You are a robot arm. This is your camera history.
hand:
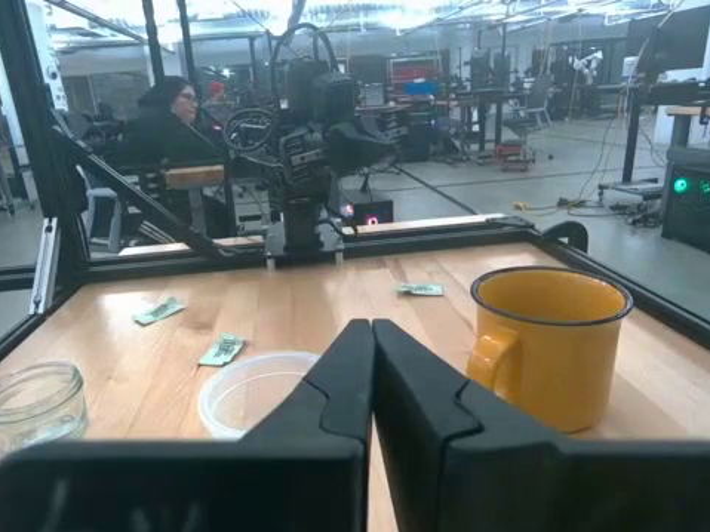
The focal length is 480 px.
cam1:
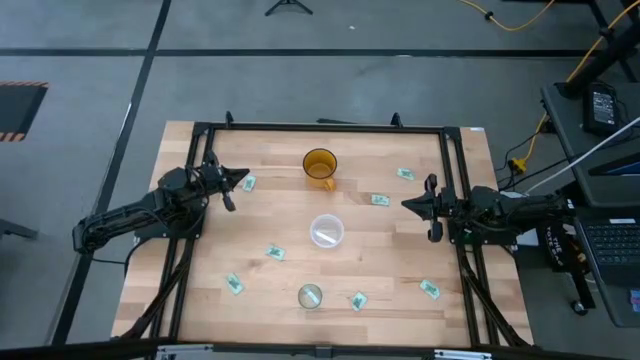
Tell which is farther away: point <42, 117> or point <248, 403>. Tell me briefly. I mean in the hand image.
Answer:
point <42, 117>
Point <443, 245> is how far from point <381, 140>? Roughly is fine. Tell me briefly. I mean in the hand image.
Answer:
approx 28cm
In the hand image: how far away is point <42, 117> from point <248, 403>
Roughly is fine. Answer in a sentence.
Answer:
My estimate is 54cm.
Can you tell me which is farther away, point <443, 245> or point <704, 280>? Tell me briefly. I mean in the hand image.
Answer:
Point <704, 280>, by depth.
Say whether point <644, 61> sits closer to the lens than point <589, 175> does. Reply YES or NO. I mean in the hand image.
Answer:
YES
